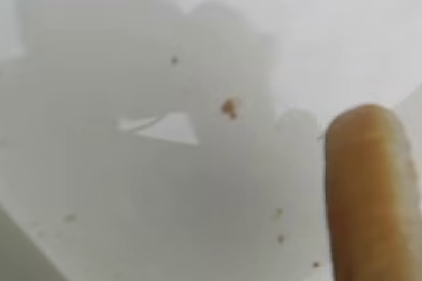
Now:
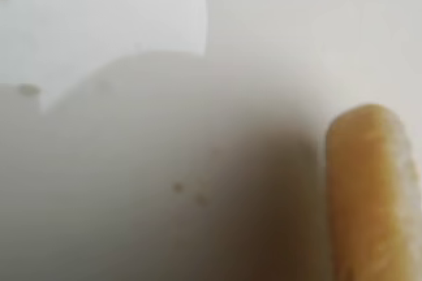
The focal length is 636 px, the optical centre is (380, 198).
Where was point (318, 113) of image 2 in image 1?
out of view
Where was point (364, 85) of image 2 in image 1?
out of view
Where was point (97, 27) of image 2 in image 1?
out of view
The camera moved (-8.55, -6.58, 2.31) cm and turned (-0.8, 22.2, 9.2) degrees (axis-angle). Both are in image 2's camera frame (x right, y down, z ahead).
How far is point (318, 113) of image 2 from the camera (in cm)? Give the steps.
Match in image 1: out of view, so can't triangulate
Estimated depth ≈ 15.5 cm
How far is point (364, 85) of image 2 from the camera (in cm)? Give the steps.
Match in image 1: out of view, so can't triangulate
Estimated depth ≈ 16.3 cm
